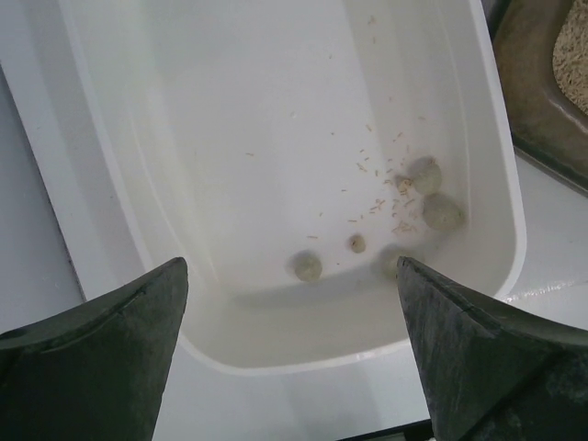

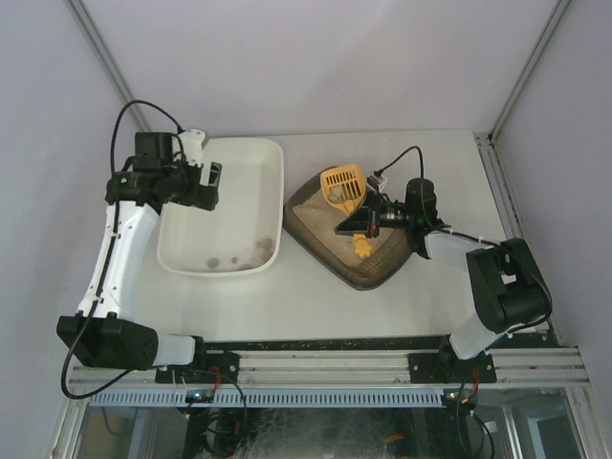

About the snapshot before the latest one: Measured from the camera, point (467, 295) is 10.0 centimetres away.
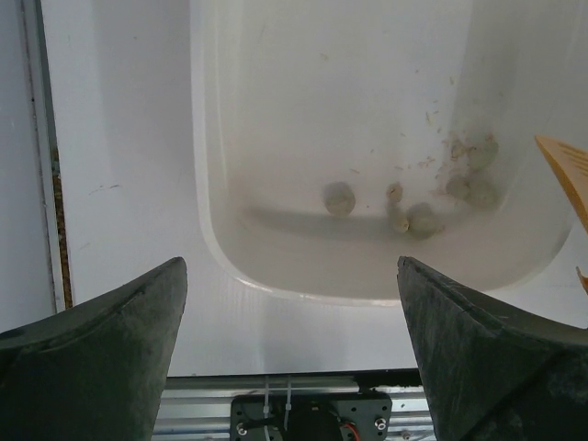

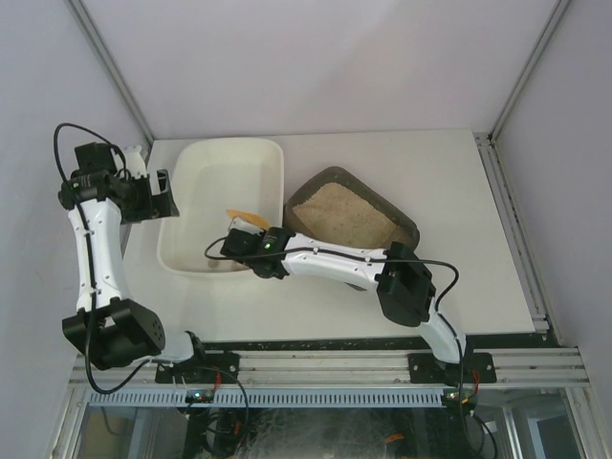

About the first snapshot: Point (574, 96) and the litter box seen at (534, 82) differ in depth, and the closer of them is the litter box seen at (534, 82).
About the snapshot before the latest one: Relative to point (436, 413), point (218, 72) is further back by 21.2 centimetres.
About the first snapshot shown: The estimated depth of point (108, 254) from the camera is 42.0 centimetres.
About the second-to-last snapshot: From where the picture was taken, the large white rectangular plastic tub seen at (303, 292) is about 30.2 centimetres away.
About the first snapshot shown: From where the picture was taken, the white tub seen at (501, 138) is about 28.5 centimetres away.
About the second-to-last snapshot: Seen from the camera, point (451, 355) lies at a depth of 9.9 centimetres.
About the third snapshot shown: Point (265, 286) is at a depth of 29.5 centimetres.
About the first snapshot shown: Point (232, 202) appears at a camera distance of 39.9 centimetres.
